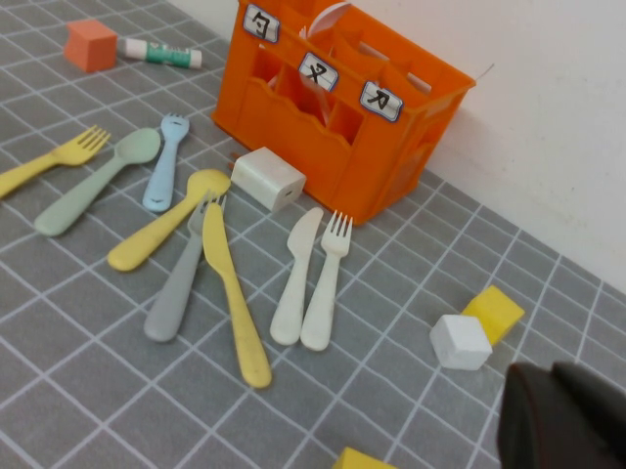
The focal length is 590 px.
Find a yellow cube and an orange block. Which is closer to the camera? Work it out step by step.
Yellow cube: at (496, 312), depth ≈ 47.0 cm
Orange block: at (92, 43), depth ≈ 56.3 cm
Comparison: 47.0 < 56.3
Answer: yellow cube
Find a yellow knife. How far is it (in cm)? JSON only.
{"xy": [255, 368], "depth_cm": 38.5}
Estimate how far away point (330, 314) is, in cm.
44.7
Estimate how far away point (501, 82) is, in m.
0.592
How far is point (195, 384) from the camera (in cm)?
37.5
